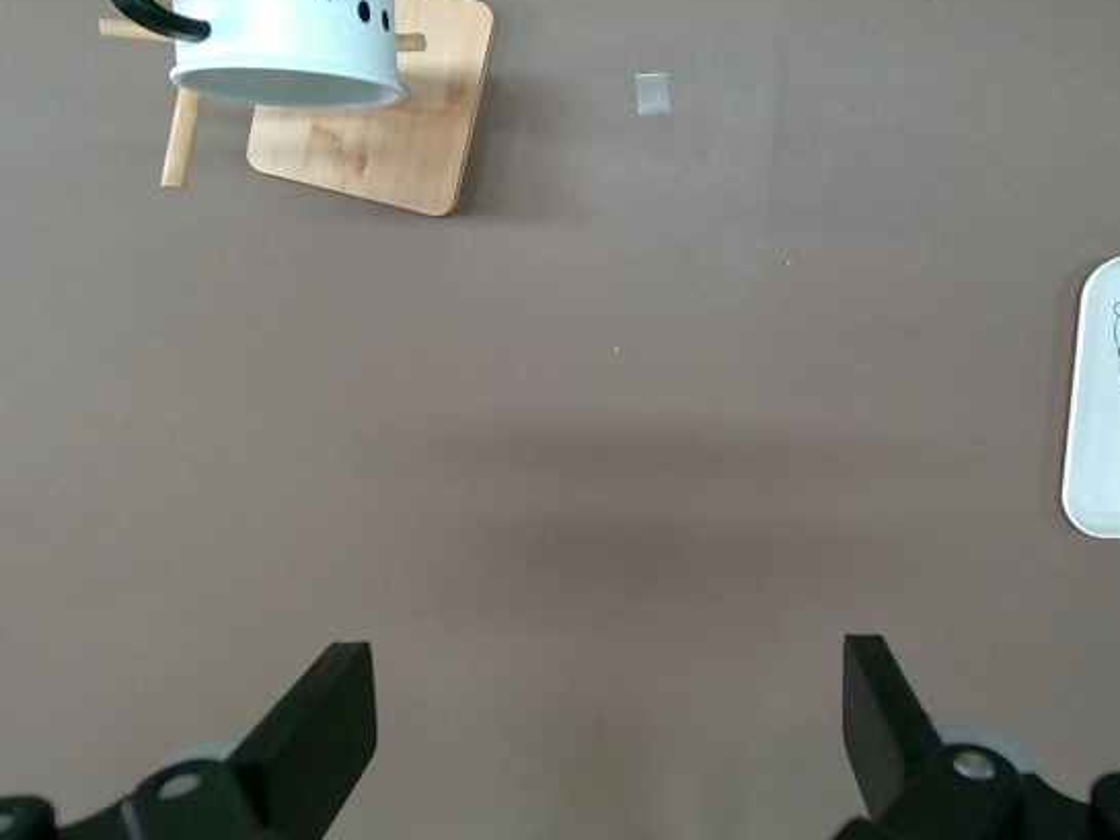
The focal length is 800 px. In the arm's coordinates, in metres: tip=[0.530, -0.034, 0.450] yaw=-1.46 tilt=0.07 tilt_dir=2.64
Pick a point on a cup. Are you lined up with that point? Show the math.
Cup: pixel (280, 19)
Spot straight below the gripper: (675, 350)
Error right in the image ~ -0.147 m
Error up in the image ~ 0.174 m
Image right, in the arm's axes = (cos(yaw), sin(yaw)) = (cos(-1.46), sin(-1.46)) = (0.111, -0.994)
Image up, in the arm's axes = (-sin(yaw), cos(yaw)) = (0.994, 0.111)
Move = error right * image right + error up * image up = -0.147 * (0.111, -0.994) + 0.174 * (0.994, 0.111) = (0.157, 0.165) m
New position = tip + move = (0.530, -0.034) + (0.157, 0.165) = (0.687, 0.131) m
Length of the move = sqrt(0.157**2 + 0.165**2) = 0.228 m
Lined up (within 0.02 m)? 0.228 >= 0.02, so no
